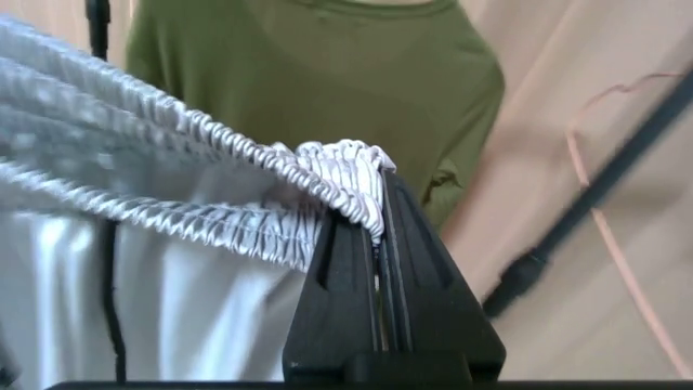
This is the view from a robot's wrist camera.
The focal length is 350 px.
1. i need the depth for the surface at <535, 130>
around 55.4 centimetres
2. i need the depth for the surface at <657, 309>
around 60.5 centimetres
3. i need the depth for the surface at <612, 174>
around 30.8 centimetres
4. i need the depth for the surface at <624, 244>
around 58.1 centimetres
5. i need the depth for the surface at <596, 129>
around 51.9 centimetres
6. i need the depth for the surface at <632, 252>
around 58.1 centimetres
